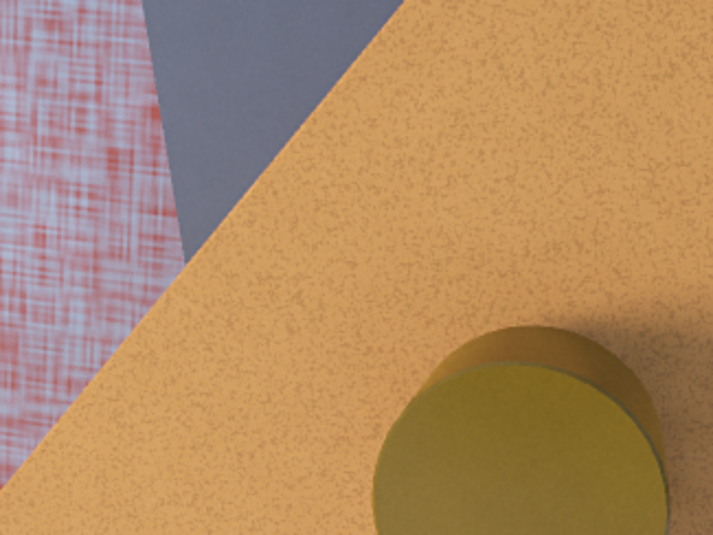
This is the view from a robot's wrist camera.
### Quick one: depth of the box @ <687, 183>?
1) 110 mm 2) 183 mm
2

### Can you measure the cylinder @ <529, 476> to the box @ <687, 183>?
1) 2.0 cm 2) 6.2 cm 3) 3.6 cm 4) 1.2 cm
2

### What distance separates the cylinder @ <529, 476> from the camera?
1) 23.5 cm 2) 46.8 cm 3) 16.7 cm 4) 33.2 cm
3

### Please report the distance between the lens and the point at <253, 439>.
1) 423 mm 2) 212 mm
2

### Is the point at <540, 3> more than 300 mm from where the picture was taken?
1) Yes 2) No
2

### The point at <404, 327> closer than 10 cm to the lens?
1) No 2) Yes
1

